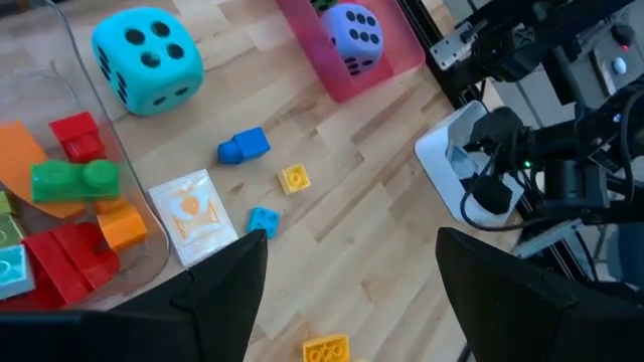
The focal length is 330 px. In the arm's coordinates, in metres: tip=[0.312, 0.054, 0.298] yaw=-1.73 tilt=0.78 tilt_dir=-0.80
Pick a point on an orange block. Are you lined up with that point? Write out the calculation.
Orange block: pixel (21, 150)
Where the gripper would land if lowered vertically: (196, 259)
Offset right in the picture ~ -0.159 m
Offset up in the picture ~ 0.091 m
Picture right, in the arm's axes = (cos(yaw), sin(yaw)) = (cos(-1.73), sin(-1.73)) = (-0.159, -0.987)
Picture up, in the arm's axes = (-sin(yaw), cos(yaw)) = (0.987, -0.159)
Move = offset right * picture right + offset up * picture up = -0.159 * (-0.159, -0.987) + 0.091 * (0.987, -0.159) = (0.115, 0.142) m
Target = tip + move = (0.312, 0.054) + (0.115, 0.142) = (0.427, 0.196) m
Distance to move = sqrt(0.115**2 + 0.142**2) = 0.183 m
Lined up (within 0.02 m)? 0.183 >= 0.02, so no
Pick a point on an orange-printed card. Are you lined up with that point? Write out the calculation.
Orange-printed card: pixel (186, 200)
Where the gripper would land if lowered vertically: (196, 259)
Offset right in the picture ~ -0.018 m
Offset up in the picture ~ 0.063 m
Picture right, in the arm's axes = (cos(yaw), sin(yaw)) = (cos(-1.73), sin(-1.73)) = (-0.159, -0.987)
Picture up, in the arm's axes = (-sin(yaw), cos(yaw)) = (0.987, -0.159)
Move = offset right * picture right + offset up * picture up = -0.018 * (-0.159, -0.987) + 0.063 * (0.987, -0.159) = (0.065, 0.008) m
Target = tip + move = (0.312, 0.054) + (0.065, 0.008) = (0.377, 0.062) m
Distance to move = sqrt(0.065**2 + 0.008**2) = 0.065 m
Lined up (within 0.02 m)? 0.065 >= 0.02, so no
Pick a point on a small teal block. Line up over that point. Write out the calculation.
Small teal block: pixel (265, 217)
Where the gripper would land if lowered vertically: (196, 259)
Offset right in the picture ~ 0.074 m
Offset up in the picture ~ 0.051 m
Picture right, in the arm's axes = (cos(yaw), sin(yaw)) = (cos(-1.73), sin(-1.73)) = (-0.159, -0.987)
Picture up, in the arm's axes = (-sin(yaw), cos(yaw)) = (0.987, -0.159)
Move = offset right * picture right + offset up * picture up = 0.074 * (-0.159, -0.987) + 0.051 * (0.987, -0.159) = (0.039, -0.081) m
Target = tip + move = (0.312, 0.054) + (0.039, -0.081) = (0.351, -0.027) m
Distance to move = sqrt(0.039**2 + (-0.081)**2) = 0.090 m
Lined up to begin with (within 0.02 m)? 0.090 >= 0.02, so no
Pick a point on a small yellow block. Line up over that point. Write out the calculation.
Small yellow block: pixel (294, 177)
Where the gripper would land if lowered vertically: (196, 259)
Offset right in the picture ~ 0.112 m
Offset up in the picture ~ 0.108 m
Picture right, in the arm's axes = (cos(yaw), sin(yaw)) = (cos(-1.73), sin(-1.73)) = (-0.159, -0.987)
Picture up, in the arm's axes = (-sin(yaw), cos(yaw)) = (0.987, -0.159)
Move = offset right * picture right + offset up * picture up = 0.112 * (-0.159, -0.987) + 0.108 * (0.987, -0.159) = (0.089, -0.128) m
Target = tip + move = (0.312, 0.054) + (0.089, -0.128) = (0.401, -0.074) m
Distance to move = sqrt(0.089**2 + (-0.128)**2) = 0.156 m
Lined up to begin with (within 0.02 m)? 0.156 >= 0.02, so no
